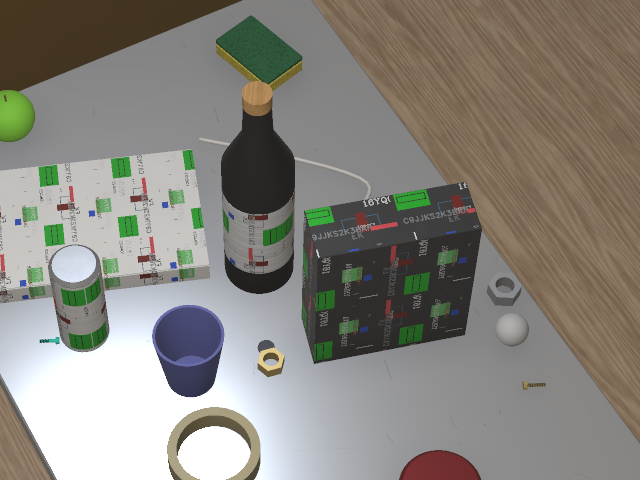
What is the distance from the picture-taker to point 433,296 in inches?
76.08

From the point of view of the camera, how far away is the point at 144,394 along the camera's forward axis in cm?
196.5

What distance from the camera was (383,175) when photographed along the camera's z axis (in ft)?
6.999

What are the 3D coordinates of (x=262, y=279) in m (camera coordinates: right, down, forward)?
(-0.062, 0.043, 2.016)

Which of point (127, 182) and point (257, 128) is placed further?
point (127, 182)

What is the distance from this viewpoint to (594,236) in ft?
9.458

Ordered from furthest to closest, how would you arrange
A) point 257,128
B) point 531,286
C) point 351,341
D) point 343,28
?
point 343,28 → point 531,286 → point 351,341 → point 257,128

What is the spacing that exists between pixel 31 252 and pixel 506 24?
4.300 ft

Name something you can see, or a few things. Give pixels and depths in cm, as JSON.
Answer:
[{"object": "box", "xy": [388, 271], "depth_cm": 187.3}, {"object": "can", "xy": [79, 297], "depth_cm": 190.0}]

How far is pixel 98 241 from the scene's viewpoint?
2.043 meters

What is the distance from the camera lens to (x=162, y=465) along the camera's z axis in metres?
1.919

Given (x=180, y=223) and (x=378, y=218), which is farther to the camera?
(x=180, y=223)

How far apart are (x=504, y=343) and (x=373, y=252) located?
0.234 meters

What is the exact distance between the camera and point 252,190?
6.180 ft

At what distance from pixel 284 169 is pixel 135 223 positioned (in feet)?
0.804

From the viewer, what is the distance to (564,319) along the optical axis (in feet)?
9.174

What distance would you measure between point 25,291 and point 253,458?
32.2cm

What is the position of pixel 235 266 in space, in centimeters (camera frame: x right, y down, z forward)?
(-9.1, 2.9, 201.1)
